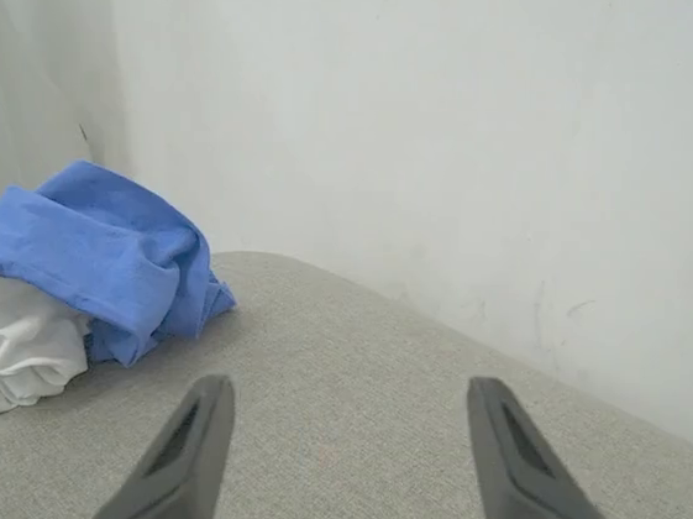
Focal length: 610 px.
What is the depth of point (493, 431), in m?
0.092
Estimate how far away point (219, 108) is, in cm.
78.5
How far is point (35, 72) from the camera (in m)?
0.872
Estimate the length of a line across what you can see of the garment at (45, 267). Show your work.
Physical size: about 12.2 cm
Opposite edges: (13, 186), (85, 369)
Size in pixels = sqrt((85 - 13)^2 + (369 - 186)^2) = 197 px
